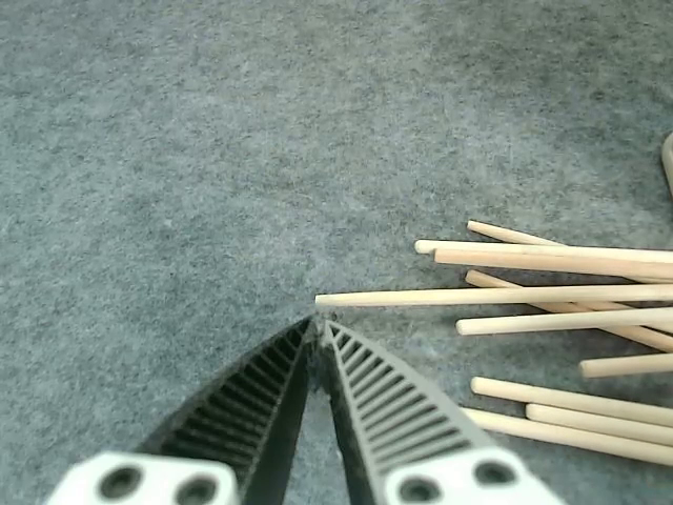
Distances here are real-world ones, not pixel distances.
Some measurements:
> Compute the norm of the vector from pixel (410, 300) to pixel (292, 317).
0.048 m
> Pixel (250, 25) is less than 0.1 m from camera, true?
No
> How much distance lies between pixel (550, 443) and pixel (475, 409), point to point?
0.025 m
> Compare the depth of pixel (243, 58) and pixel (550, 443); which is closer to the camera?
Pixel (550, 443)
